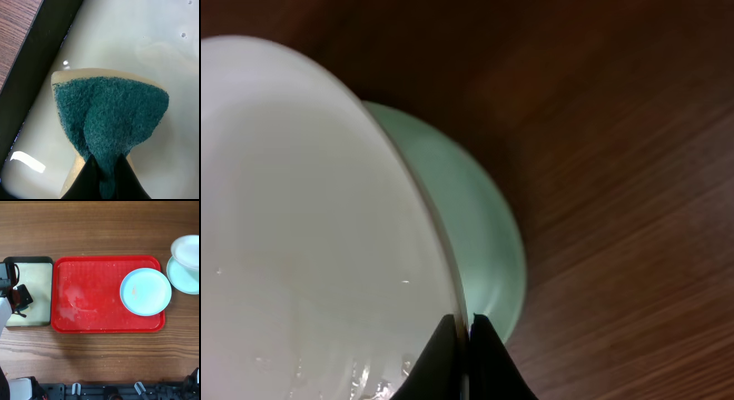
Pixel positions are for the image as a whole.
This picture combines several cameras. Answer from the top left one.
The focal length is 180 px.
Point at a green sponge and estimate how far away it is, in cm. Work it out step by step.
Position in the image: (108, 116)
Edges: (53, 92), (135, 145)
Apparent size = sqrt((135 - 53)^2 + (145 - 92)^2) = 98 px
Real size: about 5.1 cm
Depth = focal length * real size / apparent size = 180 * 5.1 / 98 = 9.4 cm
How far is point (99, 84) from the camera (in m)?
0.089
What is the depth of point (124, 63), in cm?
14.0
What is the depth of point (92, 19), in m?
0.137
